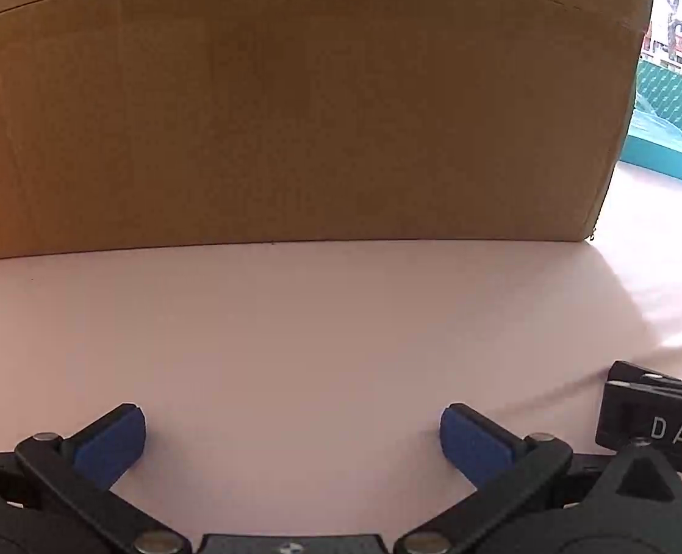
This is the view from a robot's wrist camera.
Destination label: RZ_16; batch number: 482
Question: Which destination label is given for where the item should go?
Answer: The item should go to the destination labelled RZ_16.

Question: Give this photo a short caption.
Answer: Cardboard box in front of gripper

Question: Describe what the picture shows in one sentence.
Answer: An open black gripper with blue pads faces a brown cardboard box on a pale pink surface, with a black object bearing white letters at the right edge.

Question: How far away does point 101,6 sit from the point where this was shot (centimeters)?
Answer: 15.6 centimeters.

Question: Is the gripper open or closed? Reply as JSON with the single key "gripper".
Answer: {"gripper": "open"}

